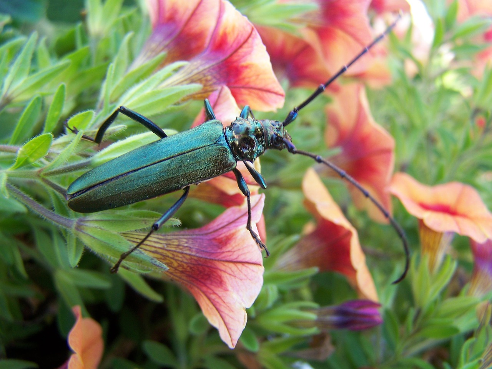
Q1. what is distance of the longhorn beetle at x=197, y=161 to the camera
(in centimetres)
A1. Approximately 9.4 centimetres

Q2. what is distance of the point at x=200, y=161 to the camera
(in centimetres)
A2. Approximately 9.4 centimetres

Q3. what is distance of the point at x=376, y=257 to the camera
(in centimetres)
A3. Approximately 12.7 centimetres

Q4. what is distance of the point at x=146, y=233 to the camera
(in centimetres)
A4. Approximately 8.2 centimetres

